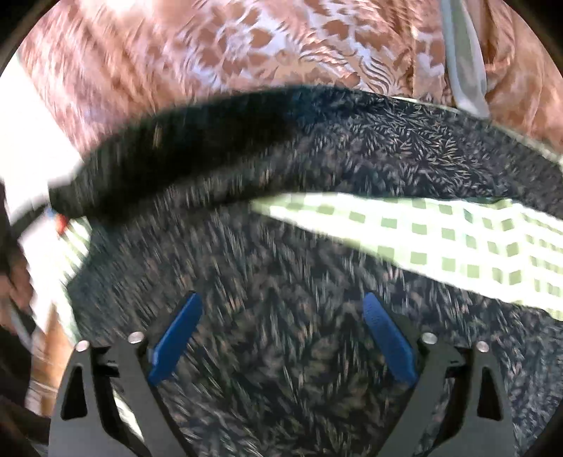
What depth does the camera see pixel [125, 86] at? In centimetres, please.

42.5 cm

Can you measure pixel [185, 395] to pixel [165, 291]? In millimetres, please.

86 mm

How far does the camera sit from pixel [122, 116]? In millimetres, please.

556 mm

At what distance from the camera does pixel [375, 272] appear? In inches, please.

5.3 in

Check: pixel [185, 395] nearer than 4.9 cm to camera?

no

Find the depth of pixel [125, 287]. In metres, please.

0.163 m

